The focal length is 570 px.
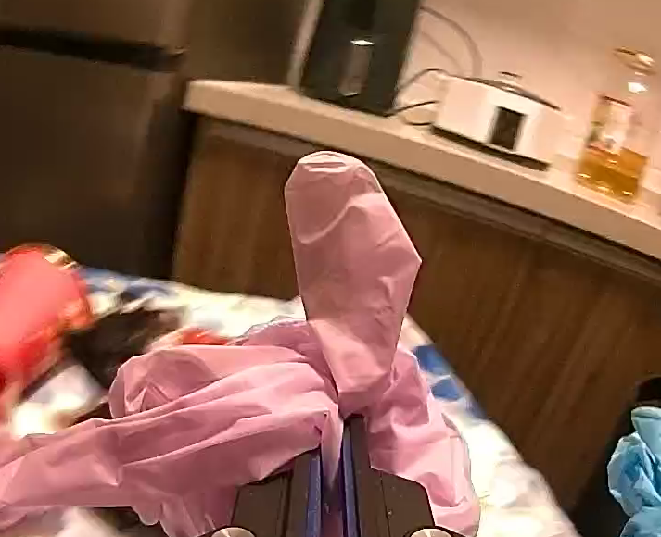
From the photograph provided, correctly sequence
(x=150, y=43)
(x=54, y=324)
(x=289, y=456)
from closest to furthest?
(x=289, y=456) < (x=54, y=324) < (x=150, y=43)

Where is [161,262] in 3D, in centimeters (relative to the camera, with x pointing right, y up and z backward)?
(-30.9, 1.3, -100.5)

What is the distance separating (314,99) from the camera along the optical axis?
1165 mm

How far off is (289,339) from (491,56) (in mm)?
1346

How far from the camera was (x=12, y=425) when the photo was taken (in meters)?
0.27

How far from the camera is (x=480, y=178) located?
84.2 centimetres

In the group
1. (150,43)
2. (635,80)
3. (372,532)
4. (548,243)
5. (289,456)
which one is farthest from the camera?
(635,80)

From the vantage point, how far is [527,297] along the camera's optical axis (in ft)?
2.92

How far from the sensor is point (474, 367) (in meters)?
0.94

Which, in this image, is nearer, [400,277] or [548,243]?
[400,277]

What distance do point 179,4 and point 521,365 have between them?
31.83 inches

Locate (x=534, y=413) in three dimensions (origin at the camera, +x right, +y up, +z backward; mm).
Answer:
(366, -257, -944)

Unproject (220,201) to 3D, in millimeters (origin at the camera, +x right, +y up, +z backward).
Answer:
(-189, 116, -957)

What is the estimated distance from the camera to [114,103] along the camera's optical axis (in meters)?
0.81

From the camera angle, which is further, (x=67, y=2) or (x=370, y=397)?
(x=67, y=2)

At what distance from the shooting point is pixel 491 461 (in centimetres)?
38.2

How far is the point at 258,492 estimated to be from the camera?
0.296 ft

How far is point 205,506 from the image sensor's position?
0.10 metres

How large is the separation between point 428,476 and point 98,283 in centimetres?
41.9

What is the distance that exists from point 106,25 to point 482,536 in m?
0.84

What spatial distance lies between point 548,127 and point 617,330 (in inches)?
17.19

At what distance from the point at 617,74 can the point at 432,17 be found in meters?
0.47

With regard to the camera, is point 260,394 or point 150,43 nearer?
point 260,394
